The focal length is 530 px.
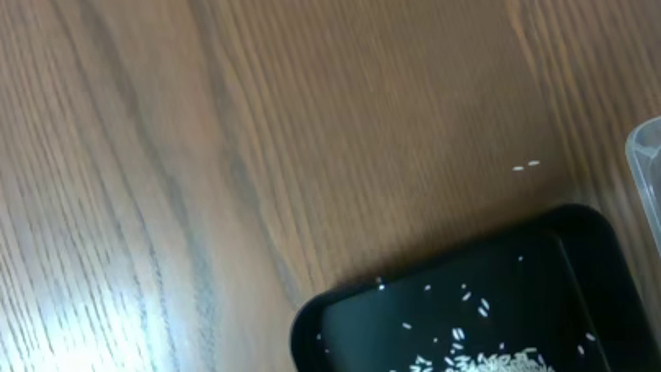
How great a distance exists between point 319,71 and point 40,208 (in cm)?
18.3

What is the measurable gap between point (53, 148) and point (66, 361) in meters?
0.123

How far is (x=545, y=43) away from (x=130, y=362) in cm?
32.2

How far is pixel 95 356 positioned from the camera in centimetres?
29.4

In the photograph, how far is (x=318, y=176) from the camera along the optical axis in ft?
1.056

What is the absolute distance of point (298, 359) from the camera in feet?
0.950

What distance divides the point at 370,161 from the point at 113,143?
153 mm

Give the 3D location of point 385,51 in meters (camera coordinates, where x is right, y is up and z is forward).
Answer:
(0.034, 0.083, 0.339)

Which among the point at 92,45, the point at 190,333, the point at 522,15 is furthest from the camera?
the point at 522,15

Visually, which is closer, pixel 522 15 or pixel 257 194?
pixel 257 194

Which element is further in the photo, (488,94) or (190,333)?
(488,94)

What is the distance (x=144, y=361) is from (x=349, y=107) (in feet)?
0.629

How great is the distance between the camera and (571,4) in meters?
0.356

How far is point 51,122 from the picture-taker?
1.033 feet

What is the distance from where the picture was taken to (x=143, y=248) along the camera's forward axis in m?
0.306

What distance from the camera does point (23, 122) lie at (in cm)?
31.4

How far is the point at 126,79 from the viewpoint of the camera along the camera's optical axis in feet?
1.058

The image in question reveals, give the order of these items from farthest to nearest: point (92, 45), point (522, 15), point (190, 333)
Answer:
1. point (522, 15)
2. point (92, 45)
3. point (190, 333)

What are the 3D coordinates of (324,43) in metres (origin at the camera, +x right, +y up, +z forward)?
(-0.004, 0.087, 0.337)

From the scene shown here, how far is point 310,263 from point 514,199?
0.133 m

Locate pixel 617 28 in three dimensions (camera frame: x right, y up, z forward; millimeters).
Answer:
(189, 103, 356)

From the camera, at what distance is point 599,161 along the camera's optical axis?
0.339 meters
